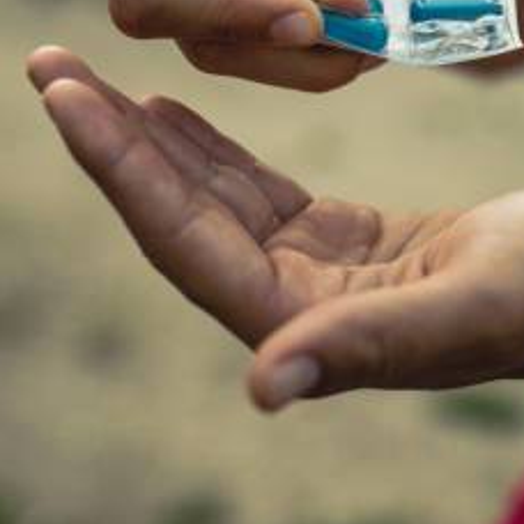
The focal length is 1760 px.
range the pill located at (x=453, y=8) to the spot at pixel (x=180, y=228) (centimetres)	10.3
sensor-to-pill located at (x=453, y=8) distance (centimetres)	45.9
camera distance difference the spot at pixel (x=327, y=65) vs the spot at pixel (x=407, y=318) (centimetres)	6.0
